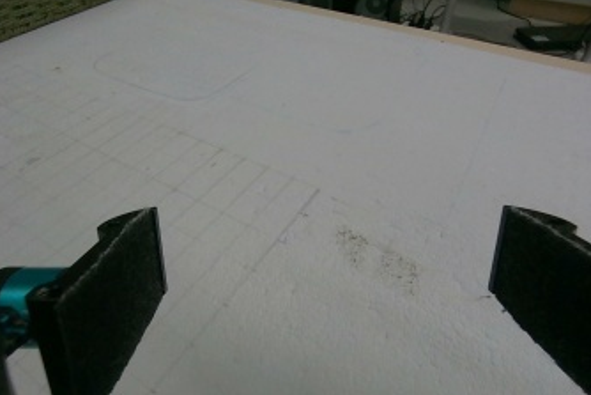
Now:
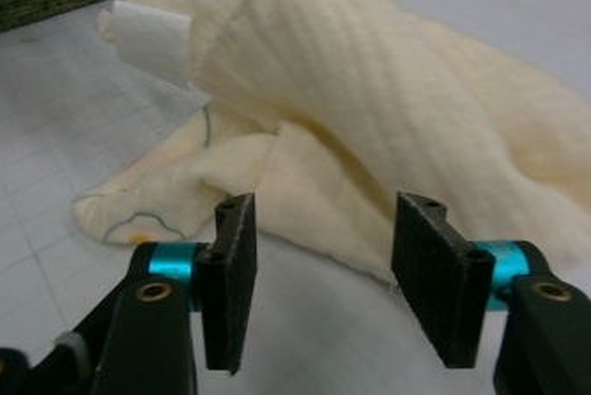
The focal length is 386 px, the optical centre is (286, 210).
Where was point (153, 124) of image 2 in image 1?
[0, 132]
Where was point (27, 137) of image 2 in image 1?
out of view
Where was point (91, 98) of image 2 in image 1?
out of view
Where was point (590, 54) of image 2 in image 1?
[289, 46]
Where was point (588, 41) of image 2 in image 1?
[291, 39]
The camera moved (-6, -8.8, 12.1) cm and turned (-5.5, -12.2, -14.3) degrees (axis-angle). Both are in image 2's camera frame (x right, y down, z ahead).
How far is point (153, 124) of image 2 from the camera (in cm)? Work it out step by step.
In image 1: (0, 132)
Lens distortion: small
Without the rotation = (0, 132) rotated by (5.5, 12.2, 14.3) degrees = (133, 51)
Shift in y = 51 - 124 = -73 px
Pixels from centre = 51 - 210 = -159 px
Depth = (focal length * move down - pixels from centre * move ahead) / shift = (386 * (-8.8) - (-159) * 12.1) / (-73) = (-3396.8 - (-1923.9)) / (-73) = -1472.9 / (-73) = 20.2 cm
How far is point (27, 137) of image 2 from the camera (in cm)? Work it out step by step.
In image 1: out of view, so can't triangulate
Depth: about 19.2 cm
